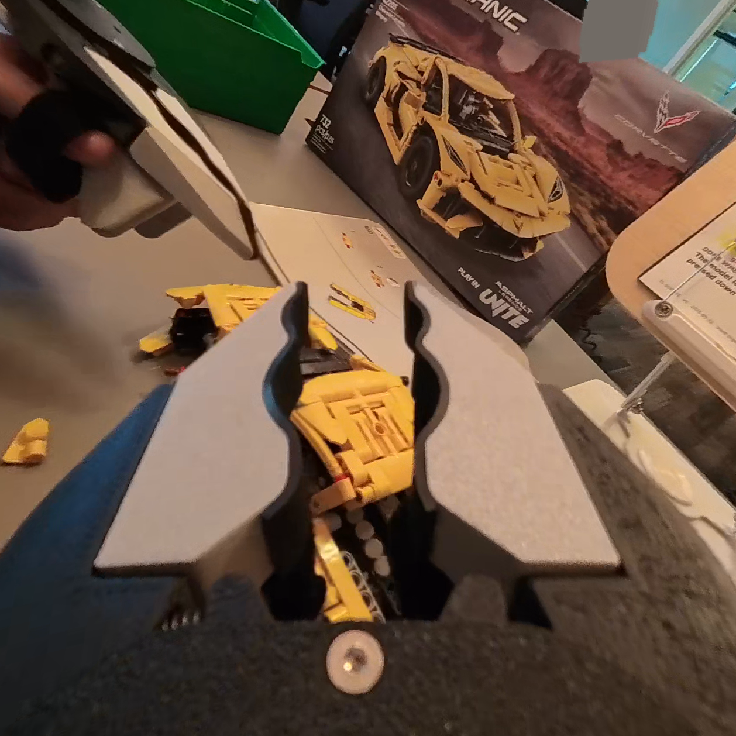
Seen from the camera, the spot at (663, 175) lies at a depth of 15.5 in.
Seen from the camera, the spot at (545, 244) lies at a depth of 18.1 in.
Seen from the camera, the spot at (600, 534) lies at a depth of 2.7 in.
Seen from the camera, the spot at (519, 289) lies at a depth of 19.0 in.
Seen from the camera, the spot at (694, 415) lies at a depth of 106.0 in.
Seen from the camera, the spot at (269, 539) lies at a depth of 2.8 in.
